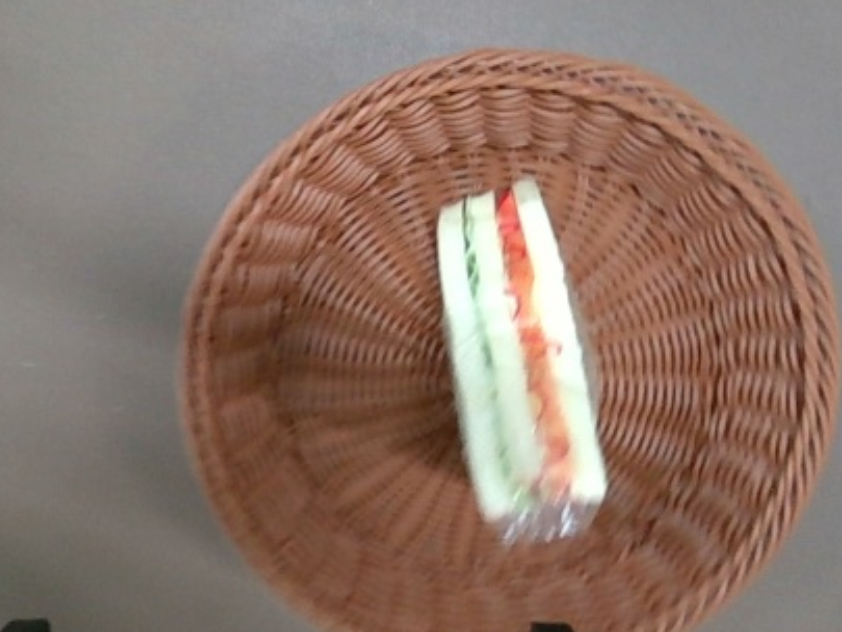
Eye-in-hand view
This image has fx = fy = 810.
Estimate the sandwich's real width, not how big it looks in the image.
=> Roughly 5.1 centimeters.
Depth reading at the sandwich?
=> 31.4 centimeters or so.
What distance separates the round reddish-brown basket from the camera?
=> The camera is 41.6 centimeters from the round reddish-brown basket.
